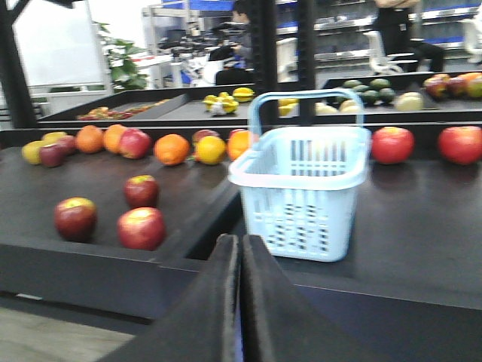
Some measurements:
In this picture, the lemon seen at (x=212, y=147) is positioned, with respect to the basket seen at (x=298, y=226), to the left.
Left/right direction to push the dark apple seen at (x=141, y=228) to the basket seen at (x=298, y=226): right.
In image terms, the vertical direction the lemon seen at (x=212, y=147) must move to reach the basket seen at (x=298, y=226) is down.
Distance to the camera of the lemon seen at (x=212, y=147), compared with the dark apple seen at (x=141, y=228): farther.
